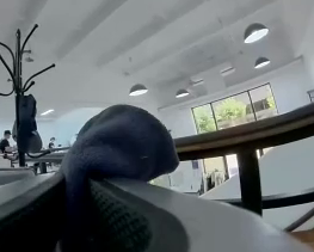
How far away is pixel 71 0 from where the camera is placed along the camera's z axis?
2.965 metres

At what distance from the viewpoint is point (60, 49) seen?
14.678ft

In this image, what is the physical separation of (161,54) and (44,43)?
3.834 metres

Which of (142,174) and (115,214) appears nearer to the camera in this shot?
(115,214)

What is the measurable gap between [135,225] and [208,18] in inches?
235.38

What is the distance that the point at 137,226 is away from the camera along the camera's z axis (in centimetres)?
7.9

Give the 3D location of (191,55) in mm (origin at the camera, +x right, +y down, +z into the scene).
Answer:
(1324, -2384, 6459)

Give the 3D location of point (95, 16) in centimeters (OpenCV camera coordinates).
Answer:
(-130.5, -268.7, 377.2)

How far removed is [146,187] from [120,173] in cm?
1.9

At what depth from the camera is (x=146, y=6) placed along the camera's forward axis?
4.030 m

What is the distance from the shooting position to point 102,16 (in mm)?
3753

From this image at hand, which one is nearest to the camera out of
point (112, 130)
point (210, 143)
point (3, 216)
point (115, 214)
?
point (3, 216)

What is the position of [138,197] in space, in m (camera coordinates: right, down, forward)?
(-0.007, 0.034, 0.089)

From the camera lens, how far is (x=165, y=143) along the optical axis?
0.129m

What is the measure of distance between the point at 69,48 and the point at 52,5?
164.2cm

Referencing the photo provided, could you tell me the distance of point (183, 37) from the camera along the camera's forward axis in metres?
5.573

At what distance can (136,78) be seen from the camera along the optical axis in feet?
22.631

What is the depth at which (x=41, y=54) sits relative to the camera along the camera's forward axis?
418.1 centimetres

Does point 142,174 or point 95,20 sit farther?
point 95,20

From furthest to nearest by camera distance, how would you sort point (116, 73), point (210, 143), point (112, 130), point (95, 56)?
point (116, 73) > point (95, 56) > point (210, 143) > point (112, 130)

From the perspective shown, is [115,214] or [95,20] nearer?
[115,214]

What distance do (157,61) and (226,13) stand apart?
2.627m

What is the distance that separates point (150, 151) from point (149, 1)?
4.807 m
